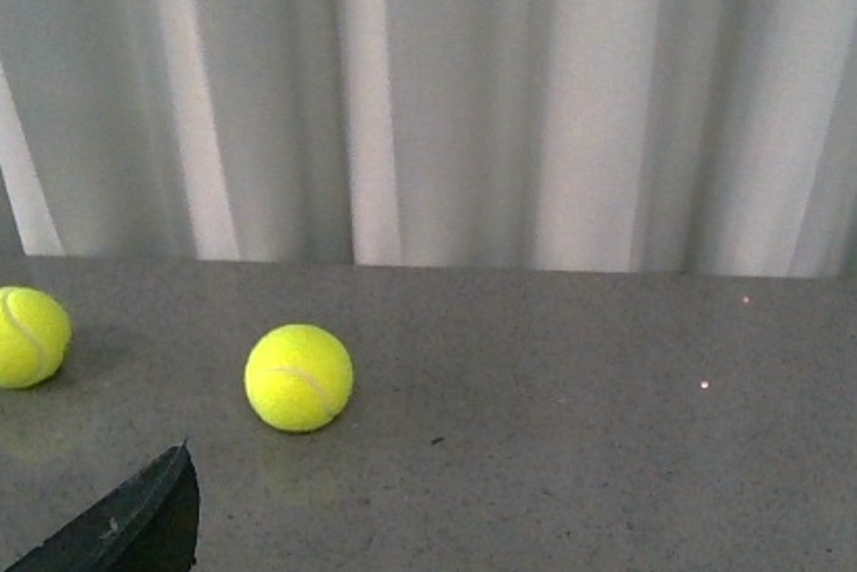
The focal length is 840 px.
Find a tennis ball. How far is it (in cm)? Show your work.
Location: (13, 336)
Edges: (13, 288), (13, 388)
Apparent size = 388 − 288 = 100 px
True size ≈ 6.7 cm
Depth = focal length × true size / apparent size = 840 × 6.7 / 100 = 56.3 cm
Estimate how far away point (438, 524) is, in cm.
47.1
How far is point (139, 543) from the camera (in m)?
0.08
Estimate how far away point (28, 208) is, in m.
0.71
